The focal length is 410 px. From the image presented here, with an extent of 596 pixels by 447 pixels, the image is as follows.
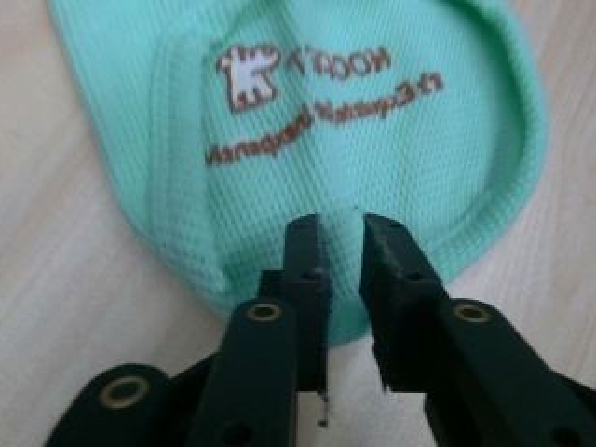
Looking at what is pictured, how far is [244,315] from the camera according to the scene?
69mm

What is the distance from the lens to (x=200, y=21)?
0.378 ft

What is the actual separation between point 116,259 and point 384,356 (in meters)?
0.077

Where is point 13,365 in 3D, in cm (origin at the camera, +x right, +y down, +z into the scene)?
(-7.1, 3.6, 10.3)

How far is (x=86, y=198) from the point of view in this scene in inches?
4.57

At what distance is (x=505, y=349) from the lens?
5.9 cm

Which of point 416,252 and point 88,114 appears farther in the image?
point 88,114

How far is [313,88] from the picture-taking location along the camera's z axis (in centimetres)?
11.2

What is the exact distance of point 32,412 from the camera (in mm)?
100

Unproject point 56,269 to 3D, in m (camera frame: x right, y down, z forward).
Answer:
(-0.065, 0.012, 0.110)

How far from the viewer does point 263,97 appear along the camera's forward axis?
0.112m

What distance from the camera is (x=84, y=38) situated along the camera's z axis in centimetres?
11.5

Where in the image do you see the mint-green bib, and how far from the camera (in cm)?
(304, 120), 10.8 cm

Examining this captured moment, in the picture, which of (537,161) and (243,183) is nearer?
(243,183)

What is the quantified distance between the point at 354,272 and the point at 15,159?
10.1 cm

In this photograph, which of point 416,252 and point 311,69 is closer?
point 416,252

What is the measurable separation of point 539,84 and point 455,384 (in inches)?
5.04

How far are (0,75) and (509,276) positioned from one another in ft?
0.554
